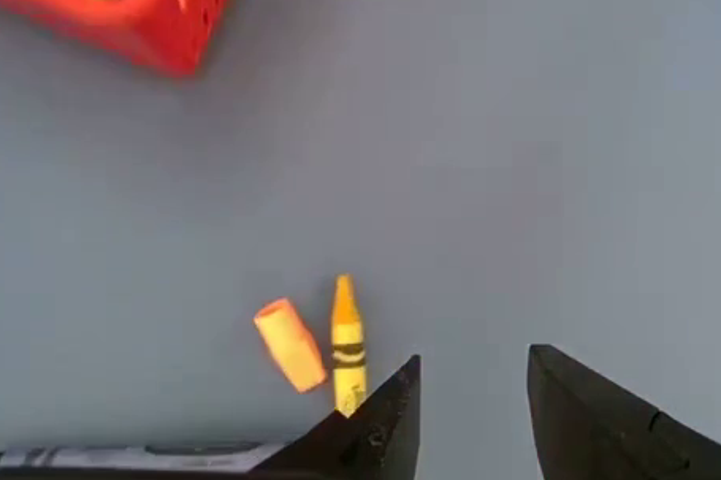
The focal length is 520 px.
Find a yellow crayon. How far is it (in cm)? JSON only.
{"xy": [347, 341], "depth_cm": 14.2}
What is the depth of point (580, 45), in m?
0.168
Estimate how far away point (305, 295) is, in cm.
14.6
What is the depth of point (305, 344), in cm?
13.7
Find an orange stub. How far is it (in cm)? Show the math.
Location: (289, 344)
Endpoints: (268, 304), (315, 386)
Span in the image = sqrt((315 - 268)^2 + (386 - 304)^2) = 95 px
Actual span: about 2.6 cm
Distance = focal length * actual span / span in the image = 520 * 2.6 / 95 = 14.2 cm
